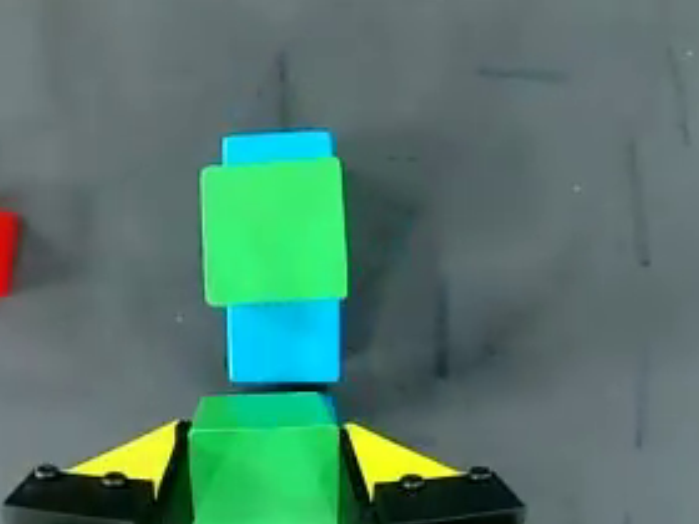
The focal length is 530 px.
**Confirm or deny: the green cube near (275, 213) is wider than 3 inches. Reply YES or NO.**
NO

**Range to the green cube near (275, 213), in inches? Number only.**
4.3

